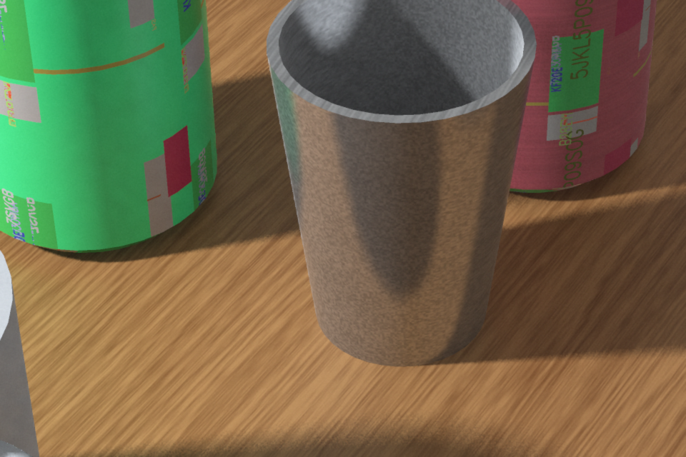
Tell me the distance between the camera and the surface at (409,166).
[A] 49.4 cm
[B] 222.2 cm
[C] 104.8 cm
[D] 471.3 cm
A
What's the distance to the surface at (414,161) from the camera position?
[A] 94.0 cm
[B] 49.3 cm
B
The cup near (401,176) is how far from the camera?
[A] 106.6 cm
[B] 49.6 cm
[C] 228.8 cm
B
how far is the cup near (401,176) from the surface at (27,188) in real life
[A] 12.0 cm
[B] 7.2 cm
A
